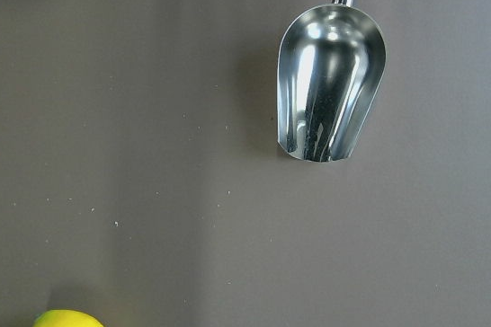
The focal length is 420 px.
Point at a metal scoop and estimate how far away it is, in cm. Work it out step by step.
Position in the image: (331, 53)
Edges: (288, 28), (380, 33)
Span in pixels = √((380 - 288)² + (33 - 28)²) = 92 px
Actual span ≈ 8.1 cm
Distance from the camera = focal length × actual span / span in pixels = 420 × 8.1 / 92 = 37.0 cm
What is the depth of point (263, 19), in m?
0.416
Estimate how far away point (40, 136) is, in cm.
41.0
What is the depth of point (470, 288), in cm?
39.7
